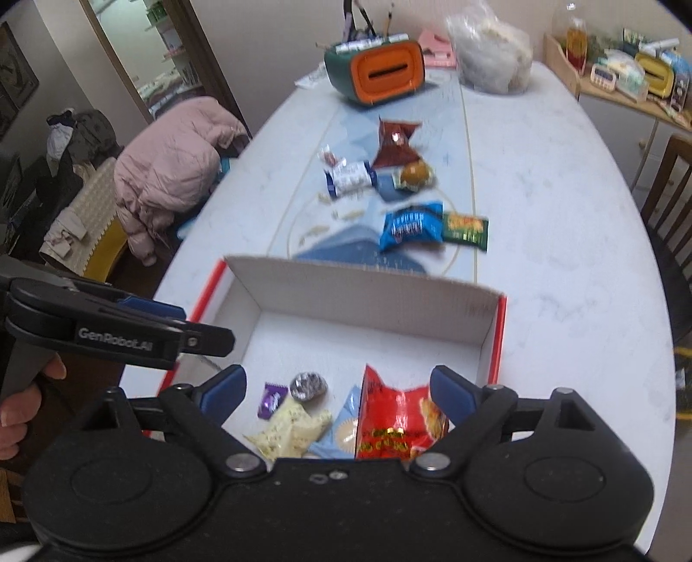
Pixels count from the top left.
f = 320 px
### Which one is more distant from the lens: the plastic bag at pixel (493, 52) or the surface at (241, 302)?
plastic bag at pixel (493, 52)

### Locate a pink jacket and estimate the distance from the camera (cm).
(168, 168), 91.7 cm

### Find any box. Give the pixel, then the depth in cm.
(367, 294), 30.6 cm

